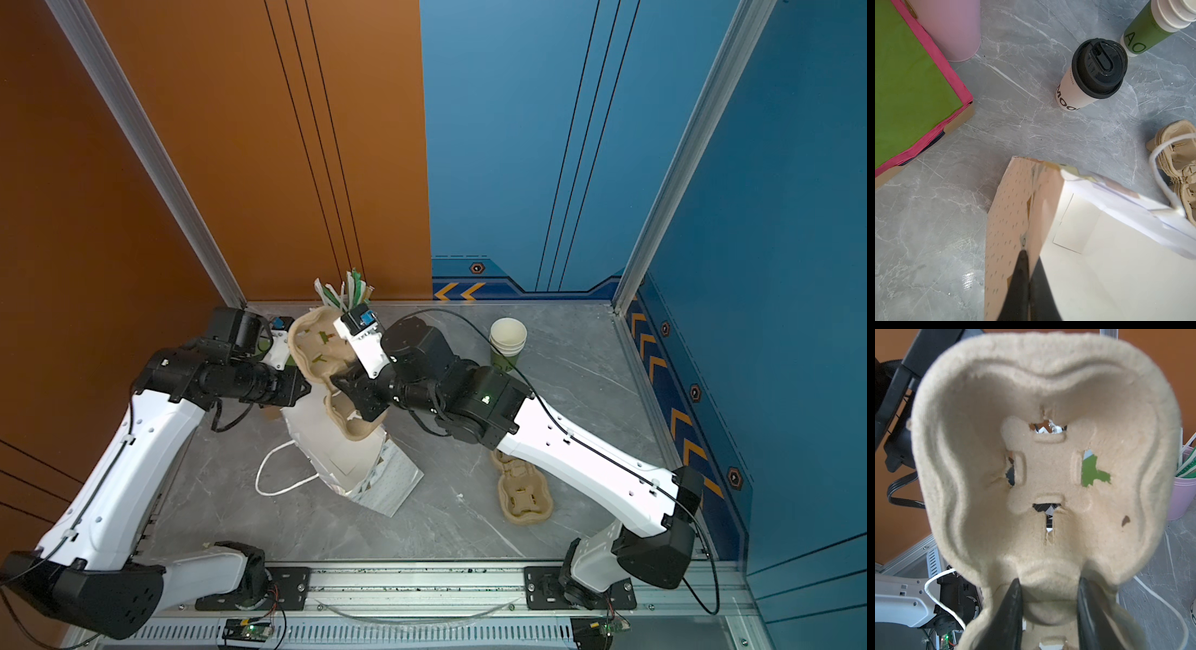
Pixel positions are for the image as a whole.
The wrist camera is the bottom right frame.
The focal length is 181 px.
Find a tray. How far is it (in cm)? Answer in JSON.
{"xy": [1044, 399], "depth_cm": 7.5}
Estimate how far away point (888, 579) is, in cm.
29.5
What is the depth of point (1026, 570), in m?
0.091
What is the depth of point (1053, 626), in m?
0.093
